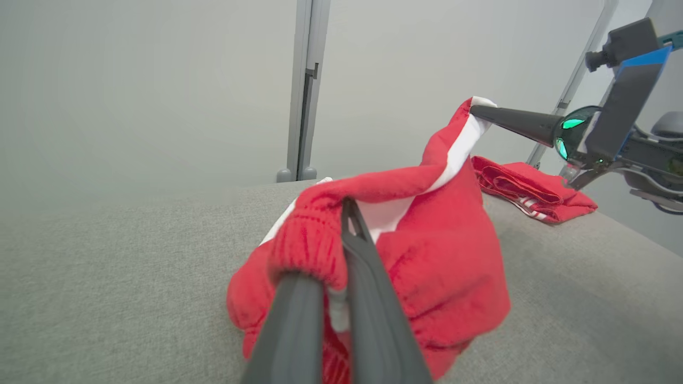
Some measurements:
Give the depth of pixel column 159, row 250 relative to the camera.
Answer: 23.5cm
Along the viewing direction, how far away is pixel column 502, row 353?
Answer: 19.4cm
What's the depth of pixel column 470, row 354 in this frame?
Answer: 18.9cm
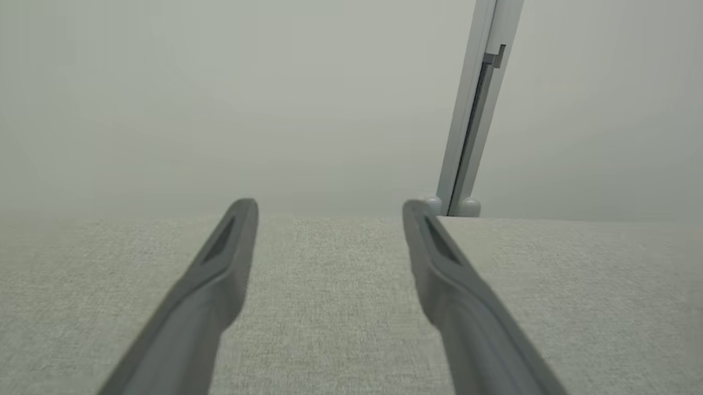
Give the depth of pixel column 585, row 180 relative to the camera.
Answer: 70.0cm
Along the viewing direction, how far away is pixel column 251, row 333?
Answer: 22.7cm
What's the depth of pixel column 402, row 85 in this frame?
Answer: 59.5cm
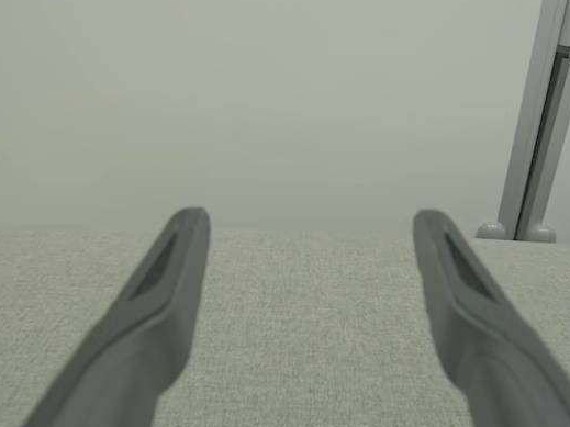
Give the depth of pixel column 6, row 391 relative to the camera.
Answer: 29.4cm
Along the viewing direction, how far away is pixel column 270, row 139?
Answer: 73.5cm
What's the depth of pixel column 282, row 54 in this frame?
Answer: 68.1cm
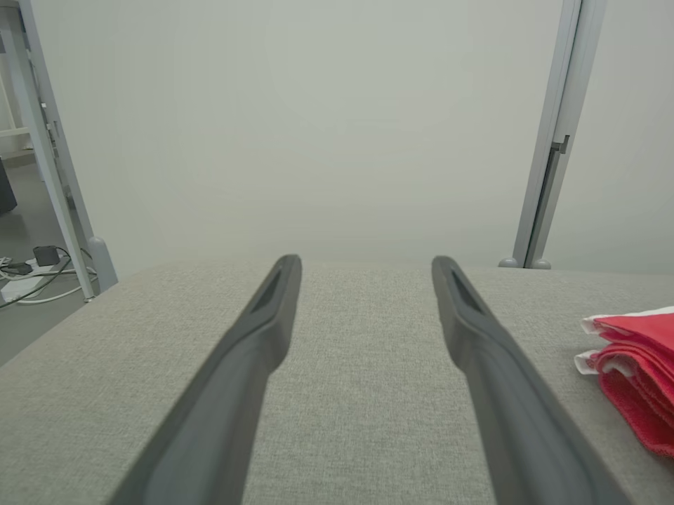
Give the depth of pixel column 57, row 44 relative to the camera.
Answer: 70.4cm
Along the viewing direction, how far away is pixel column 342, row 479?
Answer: 20.7cm
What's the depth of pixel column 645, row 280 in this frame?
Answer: 39.5cm
